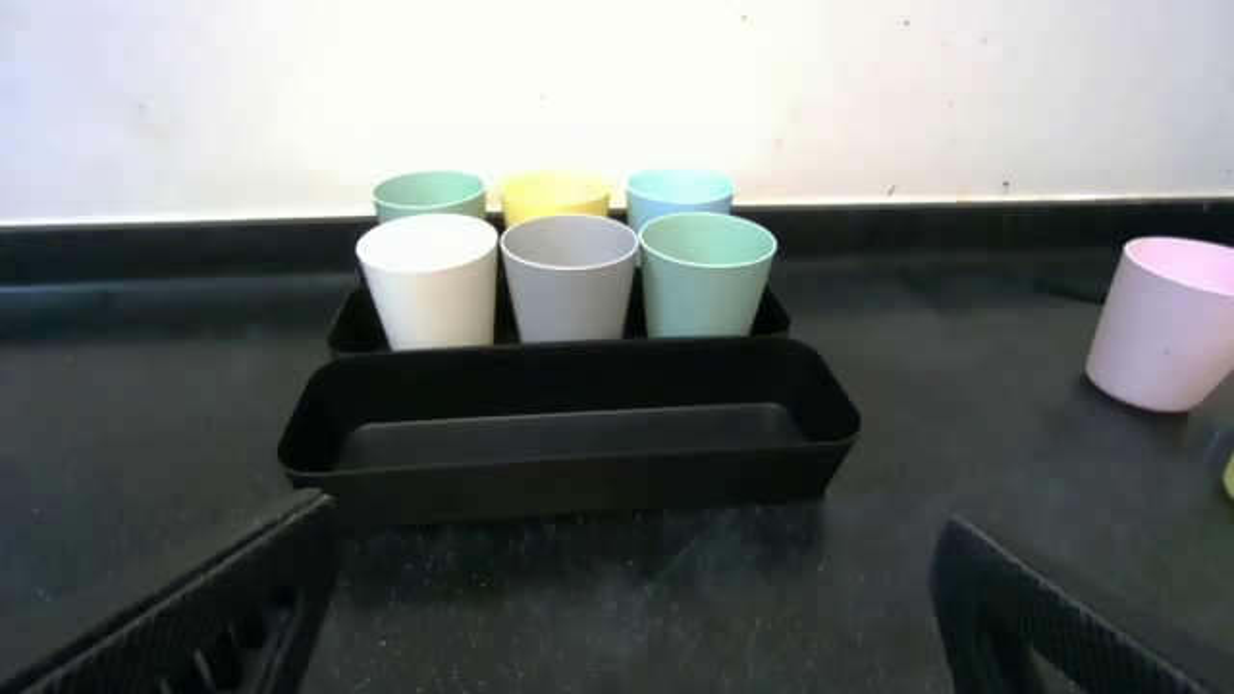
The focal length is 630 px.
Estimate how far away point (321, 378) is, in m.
0.308
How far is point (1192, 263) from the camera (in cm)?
36.4
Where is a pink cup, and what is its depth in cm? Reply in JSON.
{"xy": [1163, 344], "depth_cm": 33.9}
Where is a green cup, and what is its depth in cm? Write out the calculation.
Location: (691, 290)
Endpoints: (643, 274), (766, 274)
Span in the image = 766 - 643 = 123 px
True span: about 6.6 cm
Distance = focal length * true span / span in the image = 630 * 6.6 / 123 = 33.8 cm
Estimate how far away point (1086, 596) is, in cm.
6.4
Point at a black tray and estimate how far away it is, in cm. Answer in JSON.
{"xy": [529, 430], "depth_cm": 33.8}
